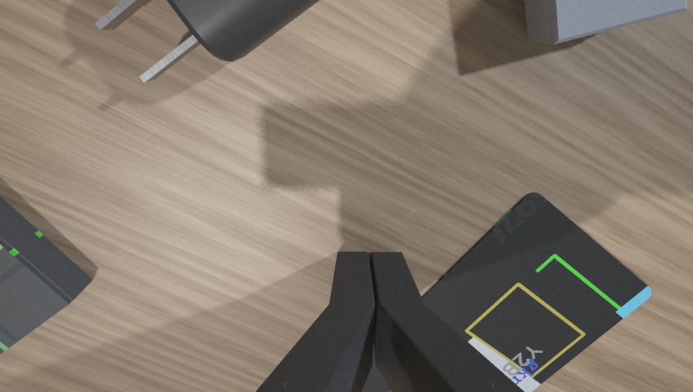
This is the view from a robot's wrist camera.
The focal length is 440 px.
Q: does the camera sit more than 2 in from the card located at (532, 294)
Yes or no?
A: Yes.
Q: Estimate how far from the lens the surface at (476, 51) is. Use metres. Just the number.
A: 0.108
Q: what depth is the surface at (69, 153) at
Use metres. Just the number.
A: 0.118
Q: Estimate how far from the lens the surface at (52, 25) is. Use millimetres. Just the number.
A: 106
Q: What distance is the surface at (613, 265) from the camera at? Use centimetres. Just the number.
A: 13.1
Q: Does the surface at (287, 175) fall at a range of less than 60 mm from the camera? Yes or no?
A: No.
